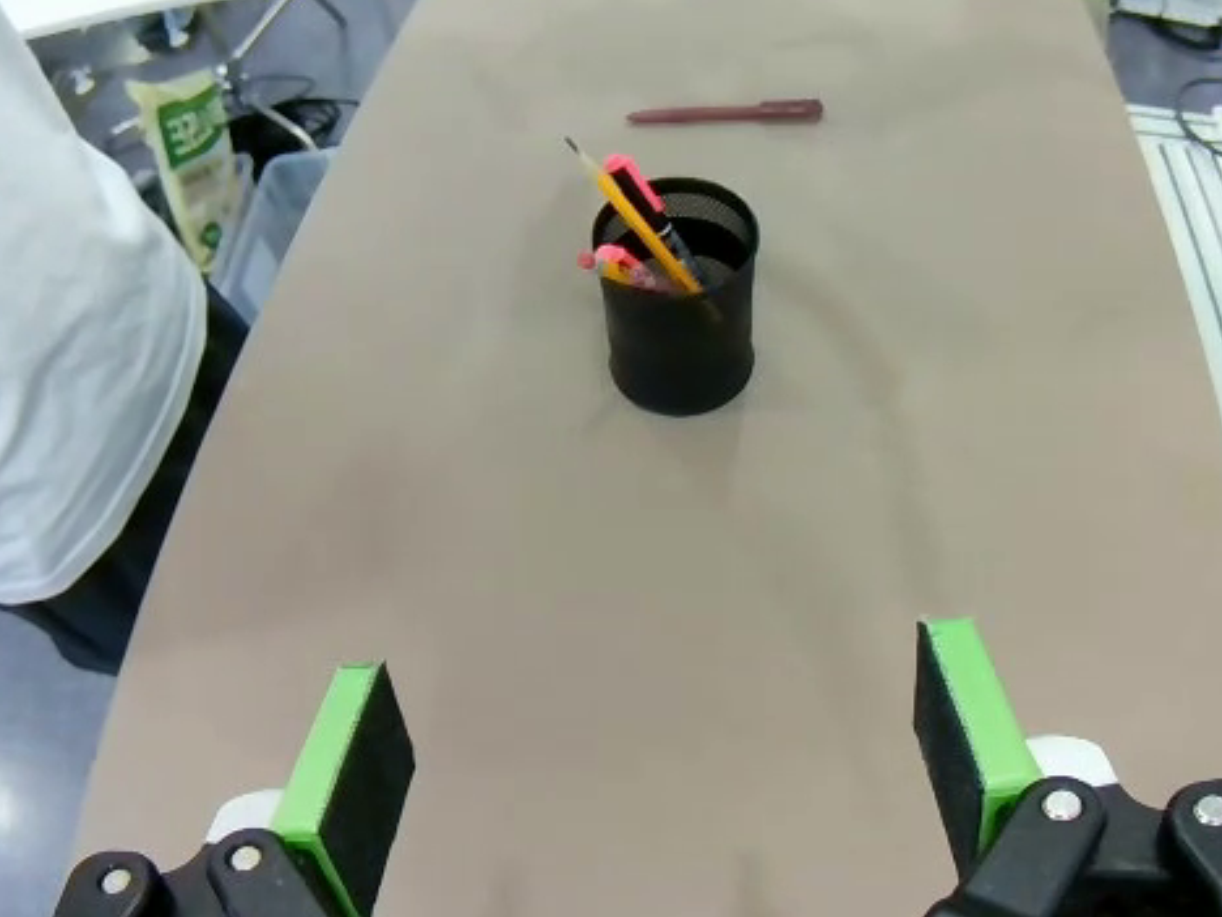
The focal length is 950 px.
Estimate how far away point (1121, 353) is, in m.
0.519
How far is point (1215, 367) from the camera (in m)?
0.669
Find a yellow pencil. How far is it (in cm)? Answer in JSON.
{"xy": [672, 265], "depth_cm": 45.0}
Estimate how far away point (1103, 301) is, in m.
0.545
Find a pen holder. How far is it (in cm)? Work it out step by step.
Position in the image: (682, 356)
Edge pixels: (603, 293), (750, 299)
Apparent size = sqrt((750 - 603)^2 + (299 - 293)^2) = 147 px
Physical size ≈ 7.2 cm
Depth = focal length * physical size / apparent size = 950 * 7.2 / 147 = 46.5 cm
